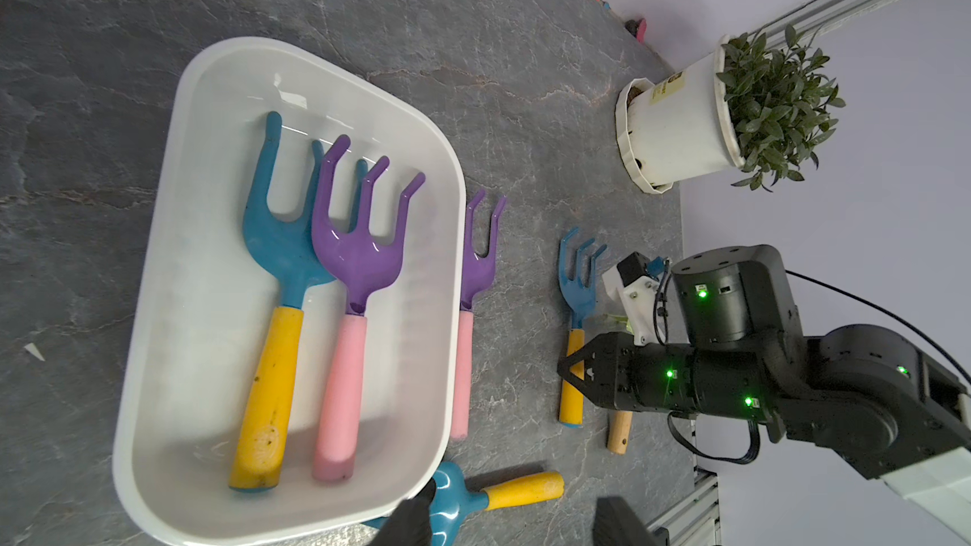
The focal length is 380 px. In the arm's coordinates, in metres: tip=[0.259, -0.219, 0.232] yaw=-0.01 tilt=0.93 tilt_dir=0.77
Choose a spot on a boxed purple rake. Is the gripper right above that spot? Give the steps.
Boxed purple rake: at (358, 256)
Going straight down, the gripper lands at: (506, 517)
Gap right in the picture ≈ 0.035 m (measured in the arm's xy plane; from this camera angle, the point appears left of the landing spot)
Gap up in the picture ≈ 0.102 m
Picture right, in the arm's axes = (cos(yaw), sin(yaw)) = (cos(-0.01), sin(-0.01)) = (1.000, -0.010)
Picture up, in the arm's axes = (-sin(yaw), cos(yaw)) = (0.010, 1.000)
Move = gap right × picture right + gap up × picture up = 0.035 × (1.000, -0.010) + 0.102 × (0.010, 1.000) = (0.036, 0.102) m
New position = tip + move = (0.259, -0.219) + (0.036, 0.102) = (0.295, -0.117) m
Distance to move = √(0.036² + 0.102²) = 0.108 m
Lined up (within 0.02 m)? 0.108 ≥ 0.02, so no
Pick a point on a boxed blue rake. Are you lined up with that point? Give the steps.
Boxed blue rake: at (275, 244)
Going straight down, the gripper lands at: (506, 517)
Gap right in the picture ≈ -0.014 m
Gap up in the picture ≈ 0.104 m
Picture right, in the arm's axes = (cos(yaw), sin(yaw)) = (cos(-0.01), sin(-0.01)) = (1.000, -0.010)
Picture up, in the arm's axes = (-sin(yaw), cos(yaw)) = (0.010, 1.000)
Move = gap right × picture right + gap up × picture up = -0.014 × (1.000, -0.010) + 0.104 × (0.010, 1.000) = (-0.013, 0.104) m
New position = tip + move = (0.259, -0.219) + (-0.013, 0.104) = (0.246, -0.115) m
Distance to move = √((-0.013)² + 0.104²) = 0.105 m
Lined up (within 0.02 m)? 0.105 ≥ 0.02, so no
